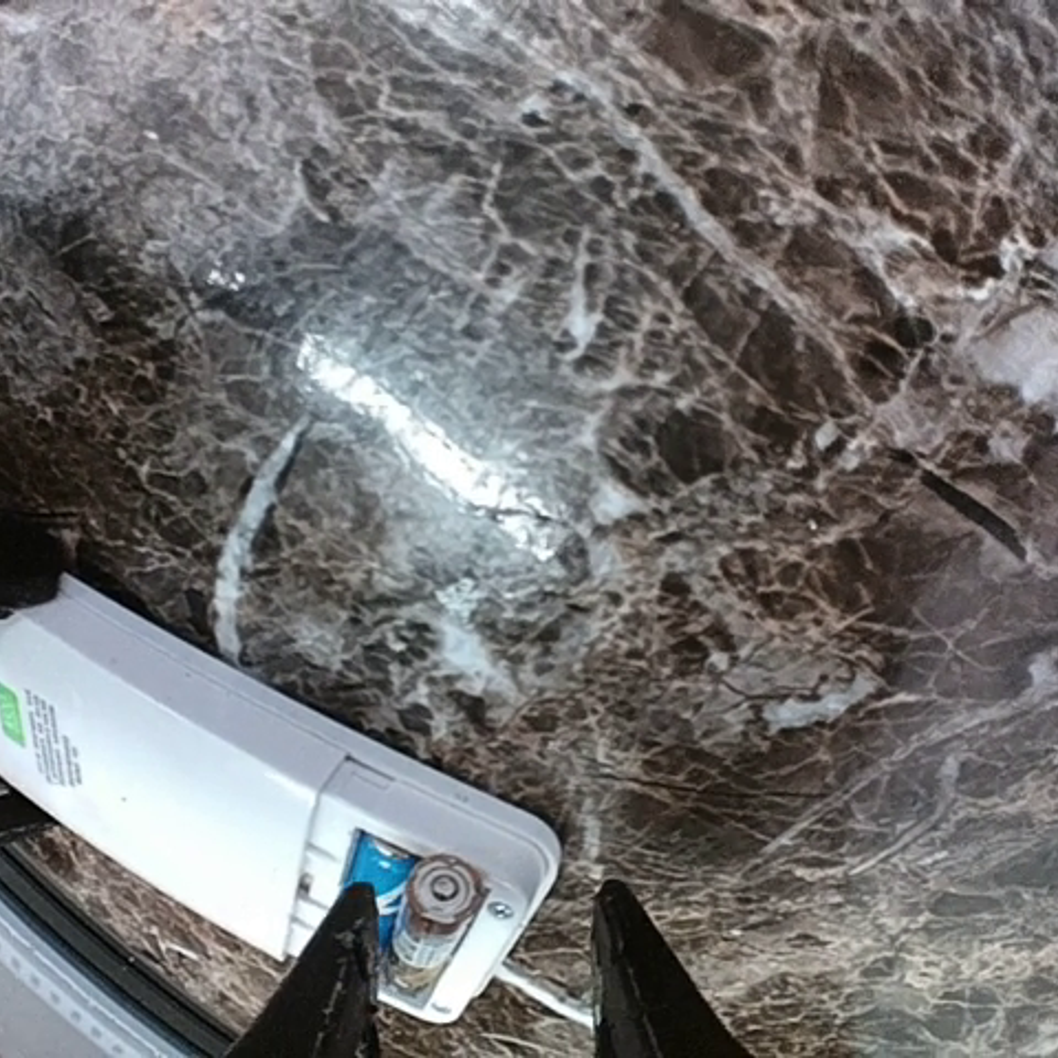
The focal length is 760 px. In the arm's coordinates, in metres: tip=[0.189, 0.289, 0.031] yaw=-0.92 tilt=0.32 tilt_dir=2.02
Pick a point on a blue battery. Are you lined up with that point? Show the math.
Blue battery: pixel (382, 865)
Spot straight below the gripper: (498, 882)
Offset right in the picture ≈ -0.017 m
Offset up in the picture ≈ -0.001 m
Picture right, in the arm's axes = (cos(yaw), sin(yaw)) = (cos(-0.92), sin(-0.92)) = (0.606, -0.796)
Picture up, in the arm's axes = (-sin(yaw), cos(yaw)) = (0.796, 0.606)
Move = offset right × picture right + offset up × picture up = -0.017 × (0.606, -0.796) + (-0.001) × (0.796, 0.606) = (-0.011, 0.013) m
Goal = tip + move = (0.189, 0.289) + (-0.011, 0.013) = (0.178, 0.302) m
Distance to move = √((-0.011)² + 0.013²) = 0.017 m
Lined up (within 0.02 m)? 0.017 < 0.02, so yes
